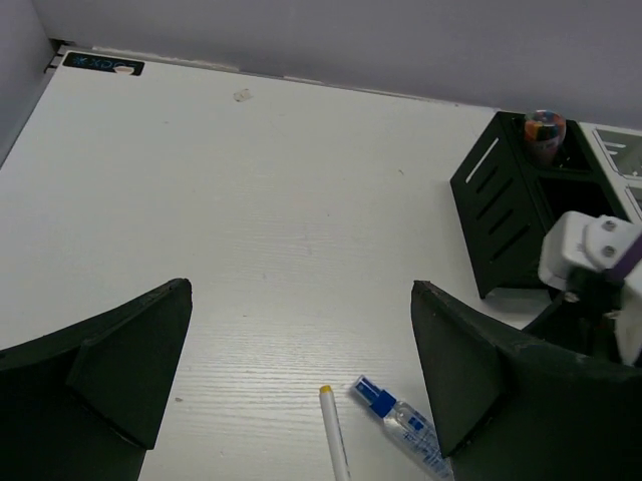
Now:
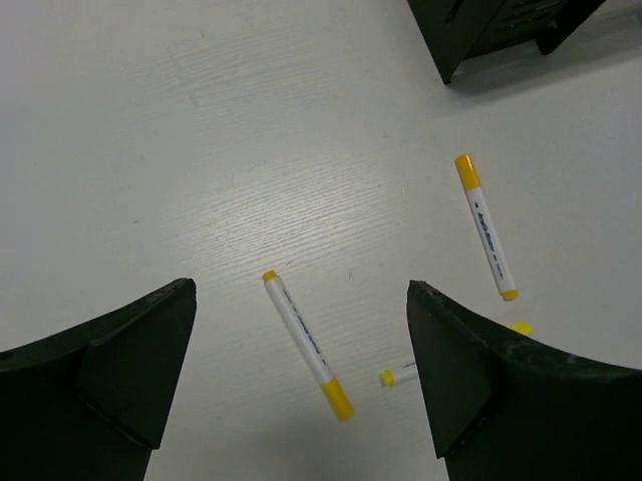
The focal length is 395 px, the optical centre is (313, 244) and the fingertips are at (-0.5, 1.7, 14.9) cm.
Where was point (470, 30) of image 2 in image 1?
[505, 270]
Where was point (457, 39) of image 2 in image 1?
[496, 272]
